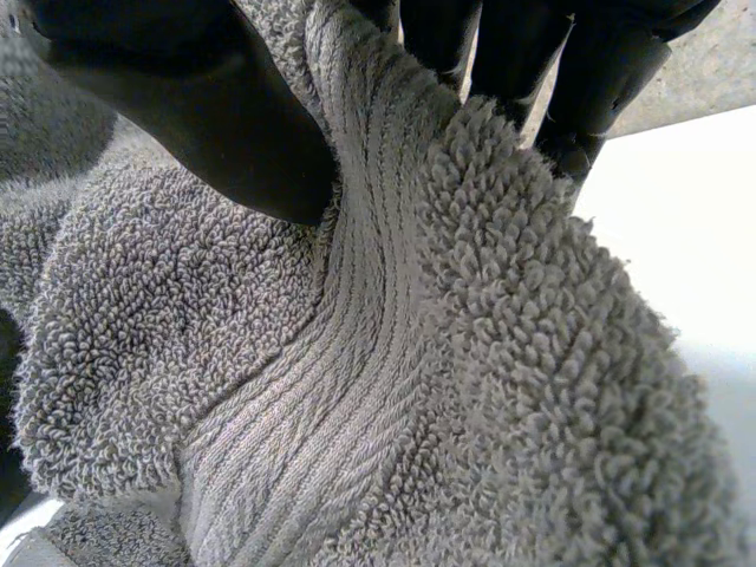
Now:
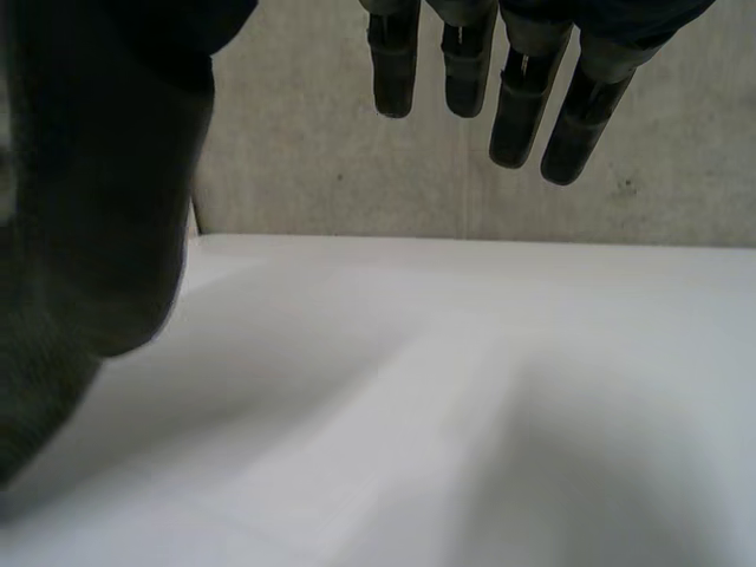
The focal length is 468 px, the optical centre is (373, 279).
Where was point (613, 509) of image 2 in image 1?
out of view
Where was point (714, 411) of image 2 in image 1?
out of view
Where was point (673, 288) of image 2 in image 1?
out of view
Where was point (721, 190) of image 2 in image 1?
out of view
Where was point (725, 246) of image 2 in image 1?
out of view
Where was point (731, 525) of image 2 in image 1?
out of view
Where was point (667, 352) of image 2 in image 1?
out of view
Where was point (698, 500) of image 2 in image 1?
out of view
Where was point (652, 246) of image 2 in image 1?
out of view
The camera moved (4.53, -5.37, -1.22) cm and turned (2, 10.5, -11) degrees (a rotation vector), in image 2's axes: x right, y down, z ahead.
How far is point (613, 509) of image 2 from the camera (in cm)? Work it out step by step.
In image 1: out of view, so can't triangulate
Depth by eye ≈ 19.2 cm
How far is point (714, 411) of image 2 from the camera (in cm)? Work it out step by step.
In image 1: out of view, so can't triangulate
Depth by eye ≈ 24.7 cm
